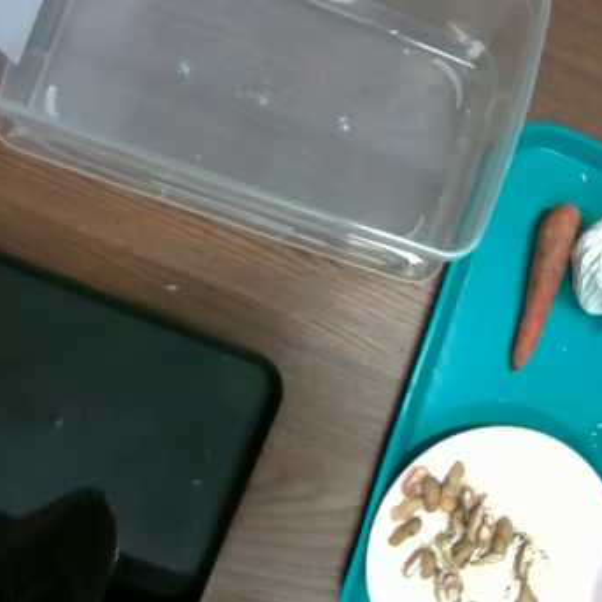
Prompt: Between the orange carrot and the image centre, which has the smaller pixel x-coordinate, the object or the centre?
Options: the object | the centre
Response: the centre

Prompt: If this photo were flipped vertically, would the orange carrot appear on the right or left side of the gripper?
Options: right | left
Response: right

